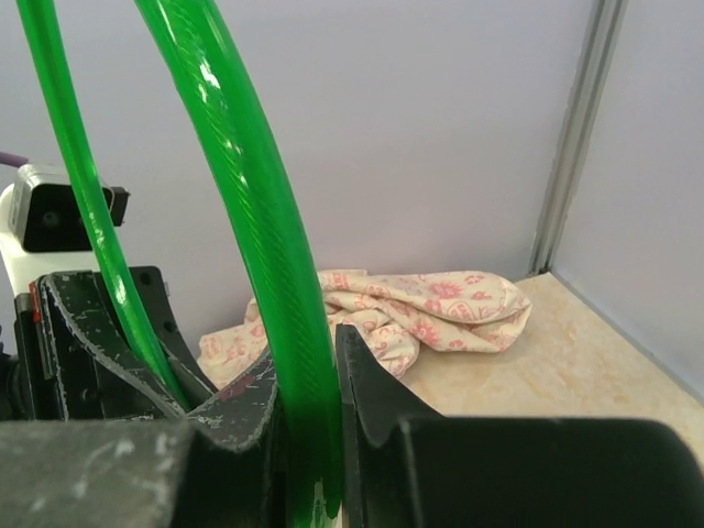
Looking through the camera, point 323,408 is about 9.3 cm away.
Point 625,356 lies at roughly 70.8 cm from the camera.
From the camera, point 540,117 is more distant than point 217,224 by 9.9 cm.
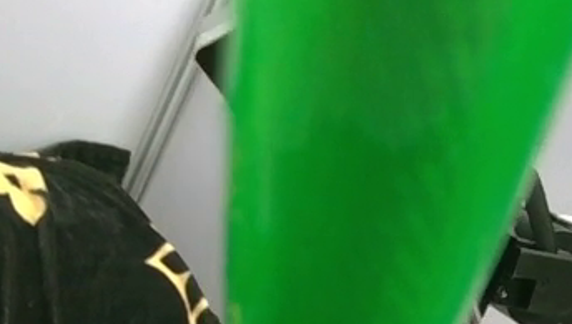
Looking through the camera, point 110,97 is about 100.7 cm away.
Point 200,181 lies at roughly 106.8 cm from the camera.
From the camera, point 163,143 is more distant than point 494,316 by 24.1 cm.
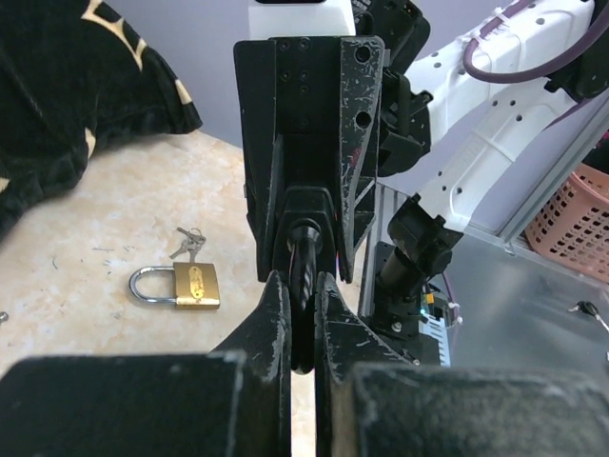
Looking through the camera, point 384,232 is about 74.1 cm away.
Point 168,44 lies at roughly 78.7 cm from the camera.
From the camera, point 173,276 is more distant than point 280,71 by 28.0 cm.
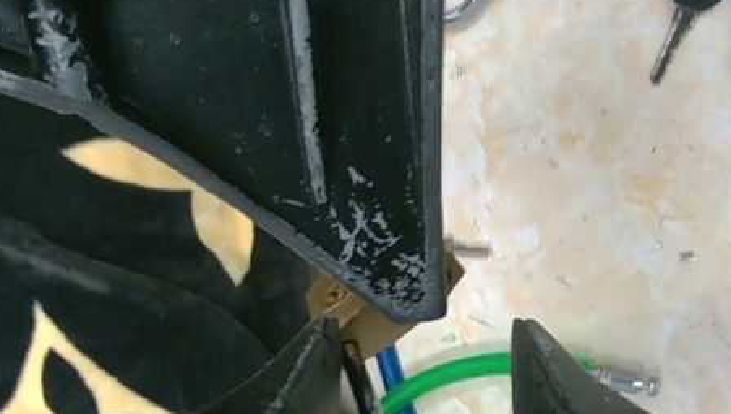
Looking through the camera, point 608,237 is about 33.1 cm away.
Point 208,124 lies at roughly 12.9 cm from the camera.
From the camera, point 107,181 is more distant than point 702,286 by 14.1 cm.
